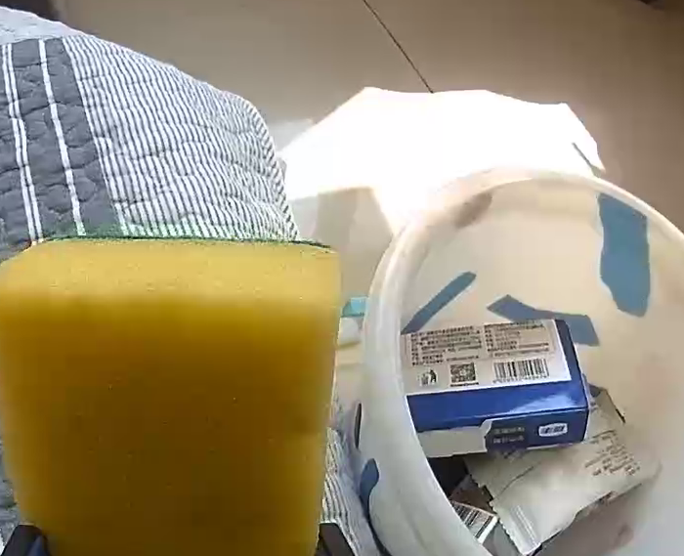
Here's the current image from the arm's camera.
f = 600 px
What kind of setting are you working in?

Indoors, on a sunlit floor

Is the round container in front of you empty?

No, there are things inside it.

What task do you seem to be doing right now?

I seem to be moving a held sponge to drop it in a bin.

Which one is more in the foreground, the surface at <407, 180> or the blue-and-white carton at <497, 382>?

The blue-and-white carton at <497, 382>

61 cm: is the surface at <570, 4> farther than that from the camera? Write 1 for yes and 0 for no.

1

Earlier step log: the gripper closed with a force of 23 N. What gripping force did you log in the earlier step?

23 N

